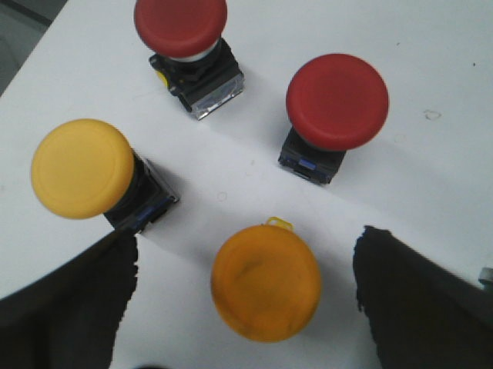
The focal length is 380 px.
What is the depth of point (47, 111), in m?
0.229
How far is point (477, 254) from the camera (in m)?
0.199
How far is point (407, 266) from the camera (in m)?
0.089
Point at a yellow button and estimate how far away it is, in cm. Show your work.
Pixel: (82, 161)
Opposite edges: (31, 168), (133, 168)
Size in pixels = 133 - 31 = 102 px
True size ≈ 3.8 cm
Distance from the camera = focal length · true size / size in pixels = 380 · 3.8 / 102 = 14.2 cm
